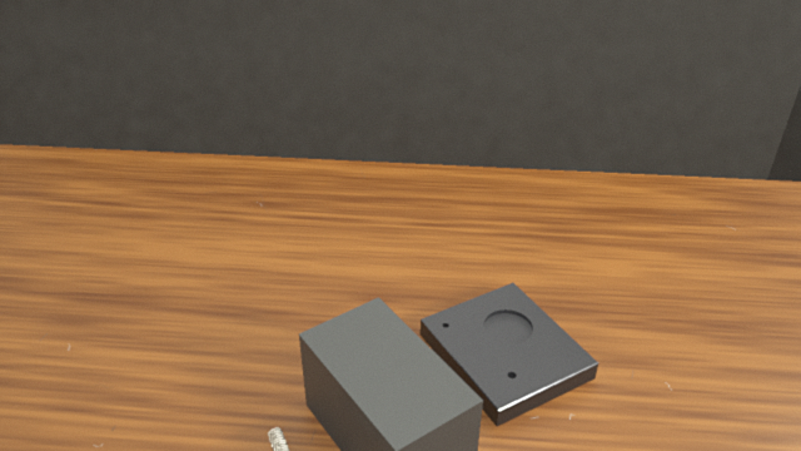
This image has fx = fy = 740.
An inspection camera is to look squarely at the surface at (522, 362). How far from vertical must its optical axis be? 0°
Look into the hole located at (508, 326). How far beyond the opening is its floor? 0.3cm
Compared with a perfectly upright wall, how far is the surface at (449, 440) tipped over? 0°
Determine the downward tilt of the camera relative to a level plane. 36°
